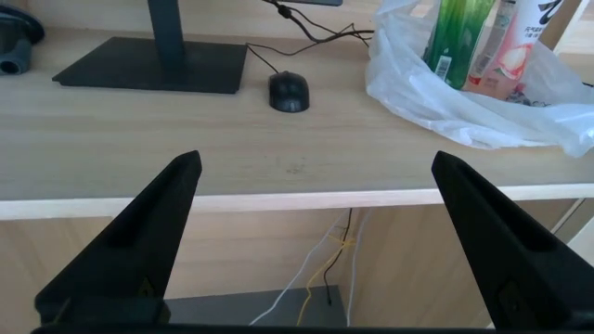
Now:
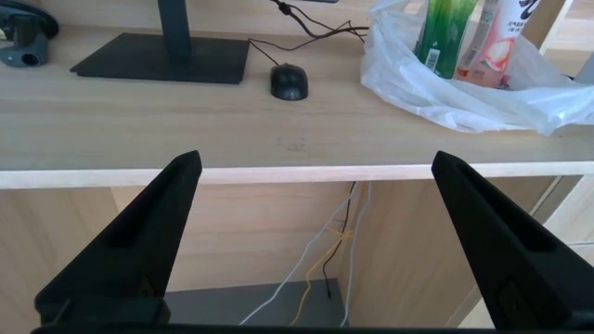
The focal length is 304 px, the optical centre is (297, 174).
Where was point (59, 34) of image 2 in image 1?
[45, 39]
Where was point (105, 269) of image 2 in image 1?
on the gripper
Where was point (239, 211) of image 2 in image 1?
[238, 219]
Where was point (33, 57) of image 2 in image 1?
[13, 64]
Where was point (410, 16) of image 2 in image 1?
[418, 19]
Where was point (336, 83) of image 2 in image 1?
[339, 92]
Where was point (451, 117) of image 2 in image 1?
[466, 132]
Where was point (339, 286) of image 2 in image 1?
[340, 293]
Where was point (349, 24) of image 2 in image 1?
[352, 27]
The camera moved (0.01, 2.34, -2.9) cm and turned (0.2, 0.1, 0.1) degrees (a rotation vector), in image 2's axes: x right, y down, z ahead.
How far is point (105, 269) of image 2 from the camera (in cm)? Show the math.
In image 1: it moves with the camera, so can't triangulate
Depth ≈ 7.2 cm
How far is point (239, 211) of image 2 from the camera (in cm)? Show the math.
In image 1: (238, 219)
Lens distortion: small
Without the rotation = (238, 219) rotated by (-0.2, -0.1, -0.1) degrees = (237, 220)
Disparity in y = 220 - 211 = 9 px, too small to triangulate
Depth ≈ 94.4 cm
